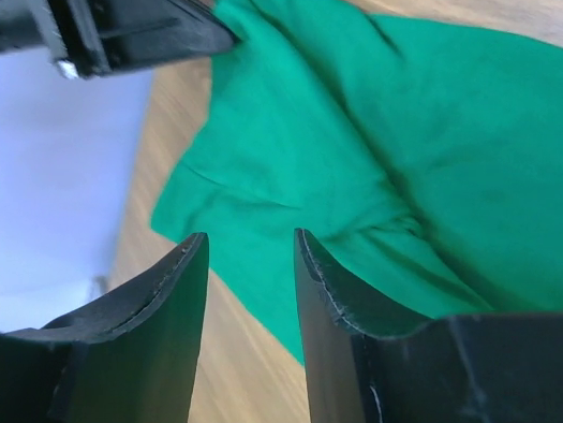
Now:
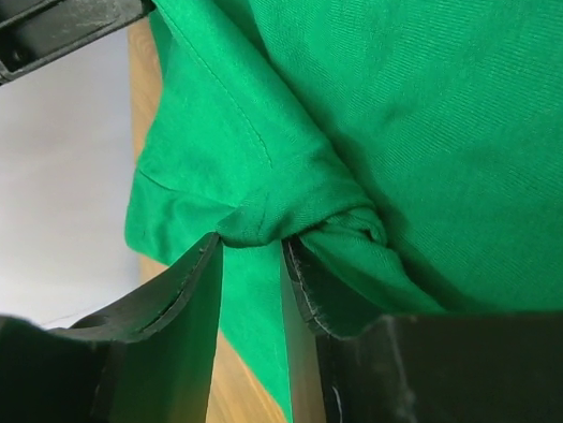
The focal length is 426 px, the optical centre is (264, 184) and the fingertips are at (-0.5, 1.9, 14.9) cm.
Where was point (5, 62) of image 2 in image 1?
[109, 61]
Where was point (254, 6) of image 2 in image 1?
[343, 72]
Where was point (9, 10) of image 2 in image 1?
[121, 22]
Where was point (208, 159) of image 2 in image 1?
[260, 165]
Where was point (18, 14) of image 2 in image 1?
[132, 28]
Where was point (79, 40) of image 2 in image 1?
[173, 57]
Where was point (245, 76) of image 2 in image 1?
[326, 116]
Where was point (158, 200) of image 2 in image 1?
[201, 190]
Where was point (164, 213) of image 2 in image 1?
[204, 202]
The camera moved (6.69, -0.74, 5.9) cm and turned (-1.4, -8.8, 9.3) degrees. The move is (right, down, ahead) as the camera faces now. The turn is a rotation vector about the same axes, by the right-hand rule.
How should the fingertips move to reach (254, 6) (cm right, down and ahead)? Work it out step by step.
Same point in image 1: (343, 72)
Lens distortion: small
Without the rotation = (343, 72) rotated by (1.4, 8.8, -9.3) degrees = (392, 39)
Shift in x = 392 − 254 = 138 px
Pixels from centre = 392 − 264 = 128 px
Depth = (focal length × move right − pixels from centre × move ahead) / shift = (426 × 6.69 − 128 × 5.9) / 138 = (2849.94 − 755.2) / 138 = 2094.74 / 138 = 15.2 cm
Right of the camera = (x − centre x) × depth / focal length = (254 − 264) × 15.2 / 426 = -0.4 cm
Down from the camera = (y − centre y) × depth / focal length = (6 − 184) × 15.2 / 426 = -6.4 cm
From the fingertips = (right, down, depth) − fingertips = (-0.4, -6.4, 15.2) − (-0.5, 1.9, 14.9) = (0.1, -8.3, 0.3) cm
If I closed now, would that point be between the fingertips? no
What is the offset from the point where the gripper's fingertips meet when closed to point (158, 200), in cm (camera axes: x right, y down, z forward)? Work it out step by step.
Same point in image 1: (201, 190)
Lens distortion: small
Without the rotation = (201, 190) rotated by (1.4, 8.8, -9.3) degrees = (268, 184)
Shift in x = 268 − 158 = 110 px
Pixels from centre = 268 − 264 = 4 px
Depth = (focal length × move right − pixels from centre × move ahead) / shift = (426 × 6.69 − 4 × 5.9) / 110 = (2849.94 − 23.6) / 110 = 2826.34 / 110 = 25.7 cm
Right of the camera = (x − centre x) × depth / focal length = (158 − 264) × 25.7 / 426 = -6.4 cm
Down from the camera = (y − centre y) × depth / focal length = (200 − 184) × 25.7 / 426 = 1.0 cm
From the fingertips = (right, down, depth) − fingertips = (-6.4, 1.0, 25.7) − (-0.5, 1.9, 14.9) = (-5.9, -0.9, 10.8) cm
If I closed now, would that point be between the fingertips? no
